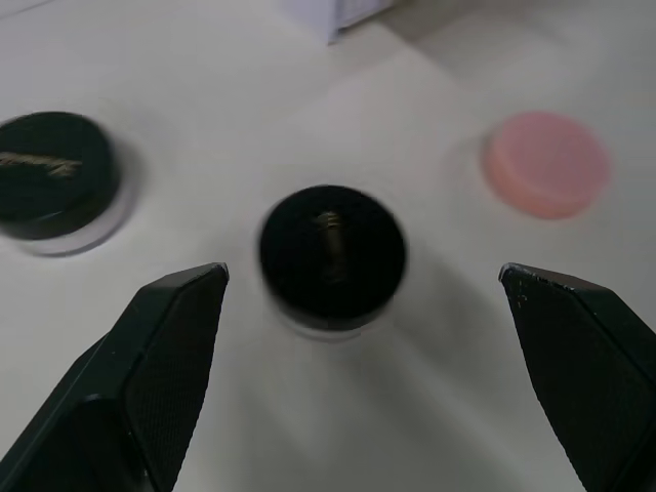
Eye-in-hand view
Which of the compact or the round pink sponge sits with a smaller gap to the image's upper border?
the round pink sponge

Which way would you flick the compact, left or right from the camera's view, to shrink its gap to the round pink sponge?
right

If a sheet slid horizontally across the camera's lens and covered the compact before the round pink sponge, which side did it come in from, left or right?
left

